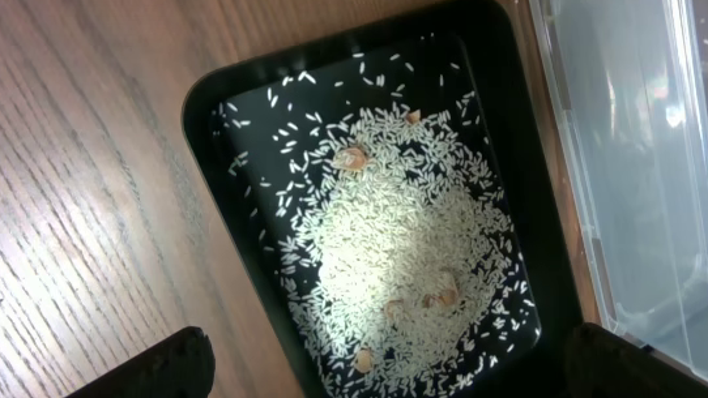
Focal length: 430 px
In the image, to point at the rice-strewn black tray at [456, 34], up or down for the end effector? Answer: Looks like up.
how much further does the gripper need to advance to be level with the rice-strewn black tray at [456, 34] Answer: 22.5 centimetres forward.
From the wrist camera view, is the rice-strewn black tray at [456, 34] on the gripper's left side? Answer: no
